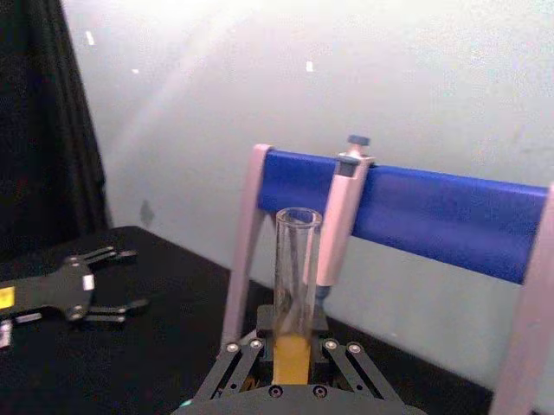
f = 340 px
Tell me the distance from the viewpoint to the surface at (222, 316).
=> 53.1 cm
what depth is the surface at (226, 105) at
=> 56.4 cm
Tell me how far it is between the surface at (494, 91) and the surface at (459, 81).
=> 3.3 cm
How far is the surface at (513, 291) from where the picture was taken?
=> 35.7 cm
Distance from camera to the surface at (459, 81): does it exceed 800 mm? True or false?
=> false
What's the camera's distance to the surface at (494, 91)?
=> 32.0 cm
